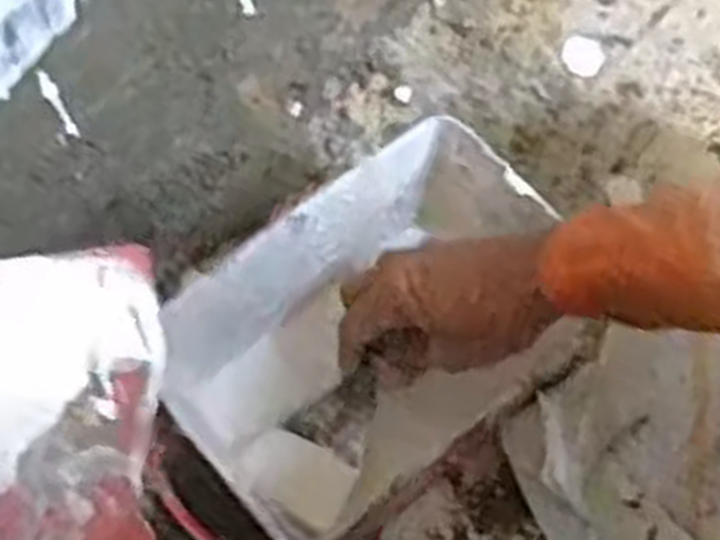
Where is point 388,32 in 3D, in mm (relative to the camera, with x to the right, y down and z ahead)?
(22, -184, 921)

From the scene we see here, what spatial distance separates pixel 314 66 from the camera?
882 mm

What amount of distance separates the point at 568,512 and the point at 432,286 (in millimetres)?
162

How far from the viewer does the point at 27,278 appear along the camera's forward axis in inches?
18.97

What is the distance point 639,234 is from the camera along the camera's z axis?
0.56m

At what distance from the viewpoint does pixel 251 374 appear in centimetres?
79.1

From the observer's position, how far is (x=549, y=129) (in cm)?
87.8

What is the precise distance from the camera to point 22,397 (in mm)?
463

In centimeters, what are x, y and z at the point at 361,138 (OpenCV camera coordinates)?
(0.2, -9.7, 88.5)

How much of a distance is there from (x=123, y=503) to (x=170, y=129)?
428 mm

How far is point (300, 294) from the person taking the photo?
0.80 meters

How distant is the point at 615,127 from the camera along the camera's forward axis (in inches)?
34.44

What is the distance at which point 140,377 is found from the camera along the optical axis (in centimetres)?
47.4

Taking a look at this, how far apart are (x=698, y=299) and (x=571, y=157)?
326mm

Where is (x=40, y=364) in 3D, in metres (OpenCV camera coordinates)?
(-0.121, 0.036, 0.469)
